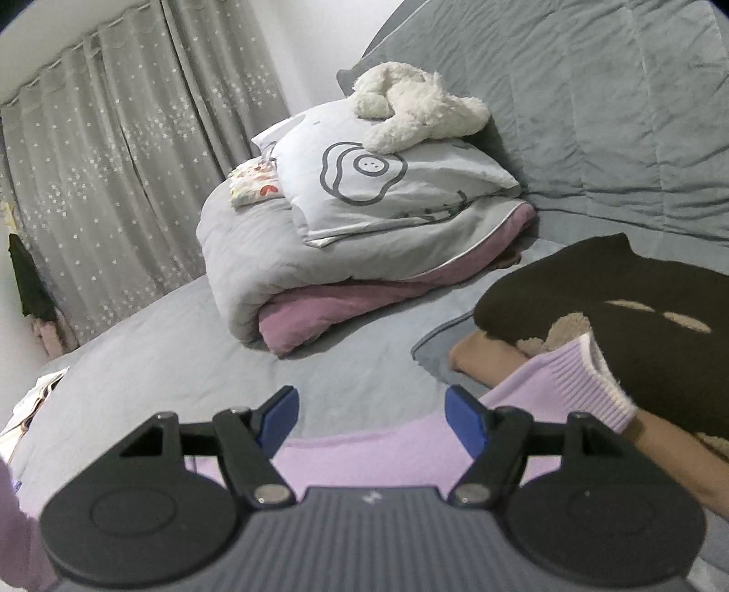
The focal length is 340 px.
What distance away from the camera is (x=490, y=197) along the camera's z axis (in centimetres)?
53.2

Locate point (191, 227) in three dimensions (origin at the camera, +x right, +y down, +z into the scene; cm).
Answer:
(-123.6, -59.7, 205.2)

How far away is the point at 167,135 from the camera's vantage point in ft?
5.745

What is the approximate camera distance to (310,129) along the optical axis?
580 millimetres

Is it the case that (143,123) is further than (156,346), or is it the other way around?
(143,123)

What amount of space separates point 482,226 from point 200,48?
2405 millimetres

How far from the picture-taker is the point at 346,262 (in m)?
0.475

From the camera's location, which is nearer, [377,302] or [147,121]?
[377,302]

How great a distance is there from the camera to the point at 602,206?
40.4 cm

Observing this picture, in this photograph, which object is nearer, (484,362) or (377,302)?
(484,362)

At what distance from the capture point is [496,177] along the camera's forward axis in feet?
1.676

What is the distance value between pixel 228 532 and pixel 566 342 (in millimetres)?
250

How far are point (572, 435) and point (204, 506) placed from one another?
0.086 m

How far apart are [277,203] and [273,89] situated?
2.014 m

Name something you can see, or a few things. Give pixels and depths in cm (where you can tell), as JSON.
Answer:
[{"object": "white plush toy", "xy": [410, 105], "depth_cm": 50.2}, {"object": "pillow", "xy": [387, 182], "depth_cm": 48.7}, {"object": "dark brown garment", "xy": [615, 301]}, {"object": "lilac knitted sweater", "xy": [365, 460], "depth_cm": 29.4}, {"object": "grey headboard", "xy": [592, 114], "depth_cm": 34.5}, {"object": "grey bed sheet", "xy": [182, 346], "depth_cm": 72.2}]

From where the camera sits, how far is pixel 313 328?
484 mm

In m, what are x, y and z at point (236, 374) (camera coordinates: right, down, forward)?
(-0.224, 0.098, 0.526)

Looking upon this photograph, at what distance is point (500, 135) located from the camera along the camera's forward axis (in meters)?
0.545
